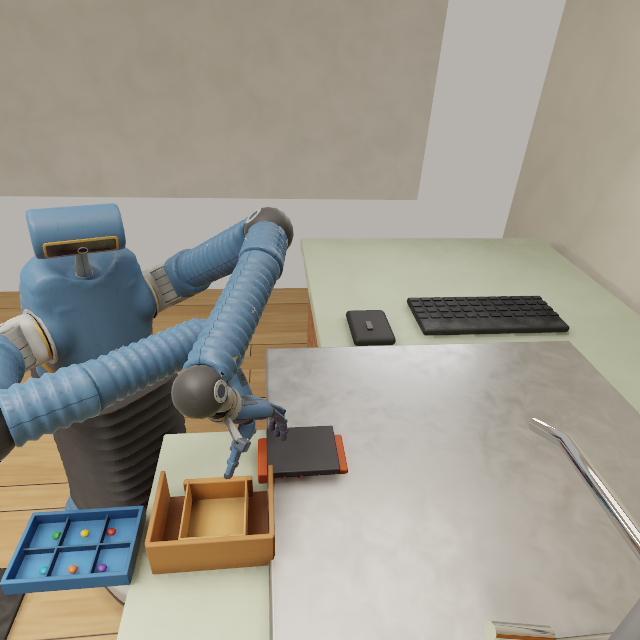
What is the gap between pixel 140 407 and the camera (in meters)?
1.327

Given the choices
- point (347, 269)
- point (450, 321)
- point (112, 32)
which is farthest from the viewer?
point (112, 32)

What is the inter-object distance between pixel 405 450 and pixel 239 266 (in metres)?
0.580

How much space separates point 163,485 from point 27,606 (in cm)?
124.7

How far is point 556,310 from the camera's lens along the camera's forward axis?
200.9cm

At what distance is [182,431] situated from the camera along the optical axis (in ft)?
5.091

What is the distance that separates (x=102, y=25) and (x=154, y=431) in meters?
4.743

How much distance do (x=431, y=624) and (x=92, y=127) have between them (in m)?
5.591

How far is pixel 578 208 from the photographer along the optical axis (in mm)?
2464

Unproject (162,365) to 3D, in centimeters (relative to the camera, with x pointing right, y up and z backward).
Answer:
(-28.8, -8.3, -85.7)

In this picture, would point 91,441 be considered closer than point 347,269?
Yes

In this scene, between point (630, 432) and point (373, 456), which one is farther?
point (630, 432)

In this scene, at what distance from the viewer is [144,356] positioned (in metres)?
0.837

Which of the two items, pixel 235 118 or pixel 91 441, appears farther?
pixel 235 118

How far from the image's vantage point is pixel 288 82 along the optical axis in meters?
4.972

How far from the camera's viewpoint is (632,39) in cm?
208.4

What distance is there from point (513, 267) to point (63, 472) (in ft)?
7.784

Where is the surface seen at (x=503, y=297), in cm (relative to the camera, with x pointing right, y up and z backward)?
(78.7, 9.6, -200.5)

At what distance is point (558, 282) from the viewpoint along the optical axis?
7.346 ft

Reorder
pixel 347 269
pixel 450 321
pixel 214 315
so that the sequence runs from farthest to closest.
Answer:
pixel 347 269
pixel 450 321
pixel 214 315

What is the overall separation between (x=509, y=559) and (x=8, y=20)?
5.869 m

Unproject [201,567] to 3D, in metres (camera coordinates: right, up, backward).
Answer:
(-0.217, -0.453, -0.856)

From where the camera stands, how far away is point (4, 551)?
1827 mm
